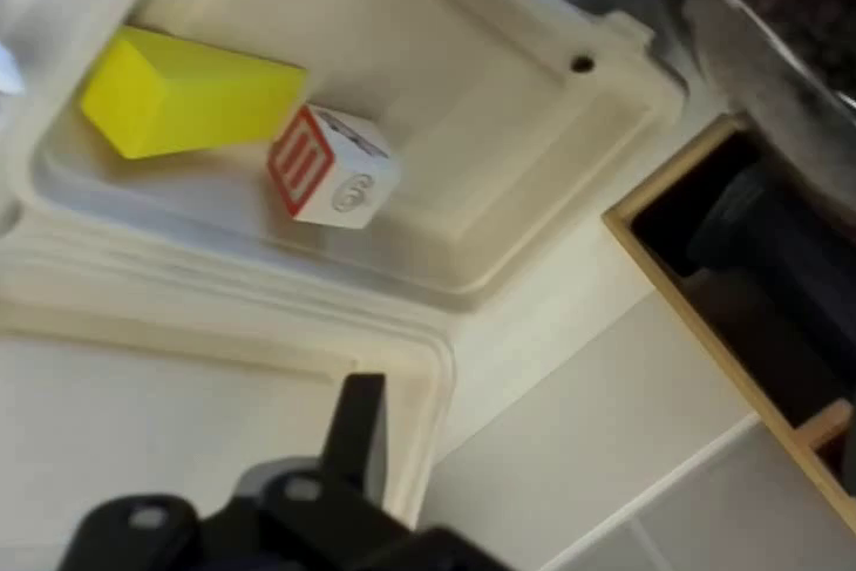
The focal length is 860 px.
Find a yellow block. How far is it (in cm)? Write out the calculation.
Pixel: (178, 97)
Edge pixels: (178, 151), (204, 44)
Span in the image = √((204 − 178)² + (151 − 44)²) = 110 px
Real span ≈ 3.2 cm
Depth = focal length × real span / span in the image = 860 × 3.2 / 110 = 25.0 cm
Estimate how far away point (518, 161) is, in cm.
37.6
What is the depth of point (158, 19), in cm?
24.7
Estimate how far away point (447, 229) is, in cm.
39.0
